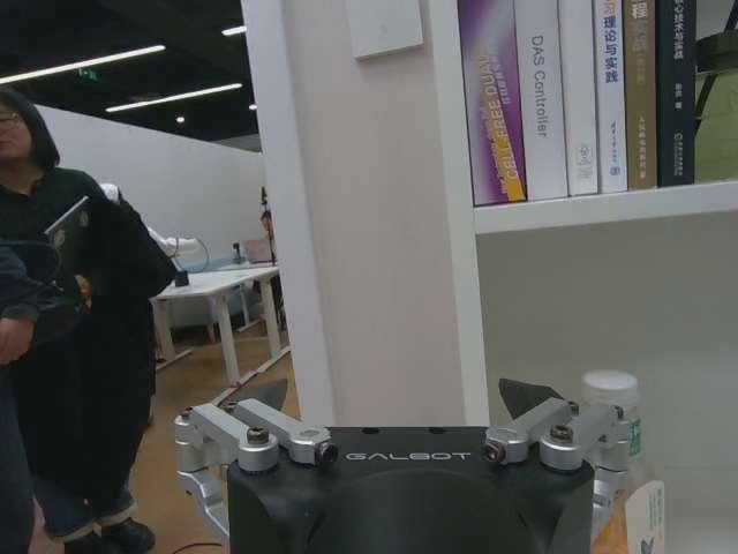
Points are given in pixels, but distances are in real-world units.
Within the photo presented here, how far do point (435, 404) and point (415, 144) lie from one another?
1.097 ft

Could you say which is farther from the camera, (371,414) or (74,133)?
(74,133)

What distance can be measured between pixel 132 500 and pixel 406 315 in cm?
161.2

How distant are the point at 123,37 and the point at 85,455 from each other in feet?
19.282

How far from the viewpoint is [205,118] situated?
577.0 centimetres

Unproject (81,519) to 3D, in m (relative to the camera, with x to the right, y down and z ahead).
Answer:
(-1.001, 0.821, 1.559)

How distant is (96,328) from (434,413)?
4.074 feet

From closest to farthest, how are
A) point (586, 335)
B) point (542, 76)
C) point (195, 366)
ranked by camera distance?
1. point (542, 76)
2. point (586, 335)
3. point (195, 366)

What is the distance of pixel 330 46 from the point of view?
554 mm

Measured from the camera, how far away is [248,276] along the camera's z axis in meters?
3.414

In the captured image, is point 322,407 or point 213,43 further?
point 213,43

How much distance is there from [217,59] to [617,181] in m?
6.283

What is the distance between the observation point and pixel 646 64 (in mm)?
321

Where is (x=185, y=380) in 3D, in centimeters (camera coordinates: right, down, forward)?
(-137.4, 72.3, 335.4)

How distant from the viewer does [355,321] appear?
23.99 inches

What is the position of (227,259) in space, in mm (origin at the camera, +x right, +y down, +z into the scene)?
(-1360, -226, 4325)

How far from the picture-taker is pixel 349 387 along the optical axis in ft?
2.060

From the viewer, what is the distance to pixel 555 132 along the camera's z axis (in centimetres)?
34.5

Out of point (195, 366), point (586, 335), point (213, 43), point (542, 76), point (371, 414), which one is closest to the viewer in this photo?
point (542, 76)

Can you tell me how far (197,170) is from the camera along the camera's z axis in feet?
15.530

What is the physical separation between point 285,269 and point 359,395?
0.656ft

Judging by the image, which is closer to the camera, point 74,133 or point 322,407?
point 322,407

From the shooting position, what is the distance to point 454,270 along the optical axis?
323mm
